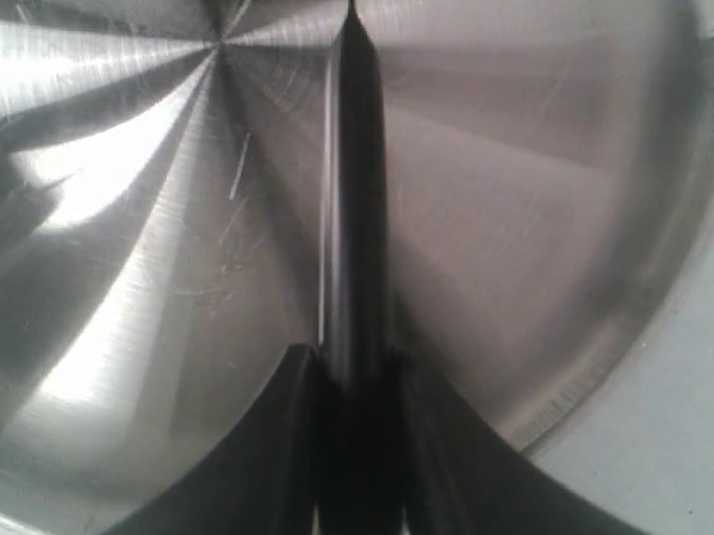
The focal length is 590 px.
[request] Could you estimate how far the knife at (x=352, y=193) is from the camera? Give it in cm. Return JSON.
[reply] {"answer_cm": 11.8}
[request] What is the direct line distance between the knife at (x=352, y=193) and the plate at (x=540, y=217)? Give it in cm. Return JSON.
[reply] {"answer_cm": 6.6}
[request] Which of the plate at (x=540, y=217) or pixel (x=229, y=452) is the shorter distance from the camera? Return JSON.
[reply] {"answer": "pixel (x=229, y=452)"}
